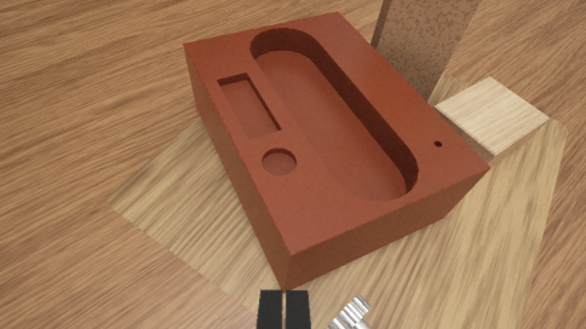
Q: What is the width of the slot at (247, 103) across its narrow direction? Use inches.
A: about 0.9 inches
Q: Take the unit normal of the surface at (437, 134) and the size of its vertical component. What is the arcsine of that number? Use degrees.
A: about 90°
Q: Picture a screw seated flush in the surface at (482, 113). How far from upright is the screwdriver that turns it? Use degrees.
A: about 0°
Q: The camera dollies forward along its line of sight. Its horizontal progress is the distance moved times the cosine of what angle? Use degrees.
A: about 53°
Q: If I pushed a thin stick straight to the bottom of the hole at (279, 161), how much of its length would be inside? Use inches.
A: about 0.2 inches
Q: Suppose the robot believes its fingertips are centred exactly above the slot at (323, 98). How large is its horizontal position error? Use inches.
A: about 6.1 inches
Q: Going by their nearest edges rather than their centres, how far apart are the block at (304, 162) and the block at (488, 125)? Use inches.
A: about 1.5 inches
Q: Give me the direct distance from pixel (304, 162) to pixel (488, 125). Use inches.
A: about 6.7 inches
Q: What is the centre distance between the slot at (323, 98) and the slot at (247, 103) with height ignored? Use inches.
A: about 2.0 inches
